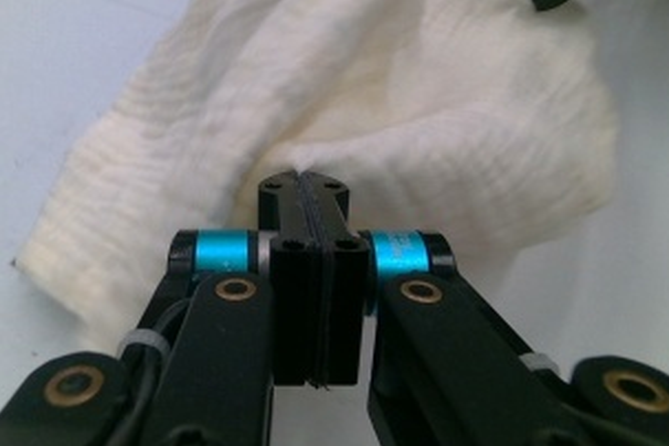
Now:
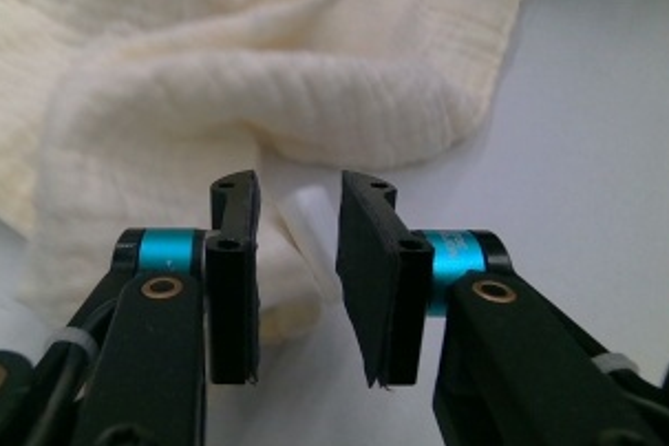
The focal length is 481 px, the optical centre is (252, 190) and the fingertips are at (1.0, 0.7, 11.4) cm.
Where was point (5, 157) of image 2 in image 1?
[87, 270]
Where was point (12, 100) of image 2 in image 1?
[103, 217]
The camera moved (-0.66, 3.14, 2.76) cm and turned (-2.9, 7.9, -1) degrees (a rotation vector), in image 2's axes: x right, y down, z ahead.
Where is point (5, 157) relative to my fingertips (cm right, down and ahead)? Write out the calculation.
Match in image 1: (87, 270)
Lens distortion: small
Corrected for the turn = (87, 270) rotated by (2.9, -7.9, 1) degrees = (9, 246)
Shift in y = 246 - 157 = 89 px
Pixels from centre = 246 - 190 = 56 px
Depth = (focal length * move down - pixels from centre * move ahead) / shift = (481 * 3.14 - 56 * 2.76) / 89 = (1510.34 - 154.56) / 89 = 1355.78 / 89 = 15.2 cm
Right of the camera = (x - centre x) * depth / focal length = (5 - 252) * 15.2 / 481 = -7.8 cm
Down from the camera = (y - centre y) * depth / focal length = (157 - 190) * 15.2 / 481 = -1.0 cm
From the fingertips = (right, down, depth) - fingertips = (-7.8, -1.0, 15.2) - (1.0, 0.7, 11.4) = (-8.8, -1.7, 3.8) cm
Would the fingertips close on that exact spot? no
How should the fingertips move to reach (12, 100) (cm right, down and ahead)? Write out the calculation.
Match in image 1: (103, 217)
Lens distortion: small
Corrected for the turn = (103, 217) rotated by (2.9, -7.9, 1) degrees = (27, 190)
Shift in y = 190 - 100 = 90 px
Pixels from centre = 190 - 190 = 0 px
Depth = (focal length * move down - pixels from centre * move ahead) / shift = (481 * 3.14 - 0 * 2.76) / 90 = (1510.34 - 0) / 90 = 1510.34 / 90 = 16.8 cm
Right of the camera = (x - centre x) * depth / focal length = (12 - 252) * 16.8 / 481 = -8.4 cm
Down from the camera = (y - centre y) * depth / focal length = (100 - 190) * 16.8 / 481 = -3.1 cm
From the fingertips = (right, down, depth) - fingertips = (-8.4, -3.1, 16.8) - (1.0, 0.7, 11.4) = (-9.4, -3.8, 5.4) cm
Would the fingertips close on that exact spot? no
